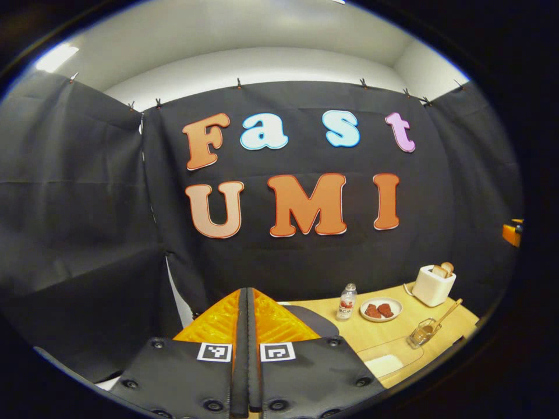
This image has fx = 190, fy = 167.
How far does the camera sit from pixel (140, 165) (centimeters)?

Depth: 79.1 cm.

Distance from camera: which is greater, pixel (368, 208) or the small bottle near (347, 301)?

Pixel (368, 208) is further.

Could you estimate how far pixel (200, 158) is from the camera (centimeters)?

Its depth is about 82.5 cm.

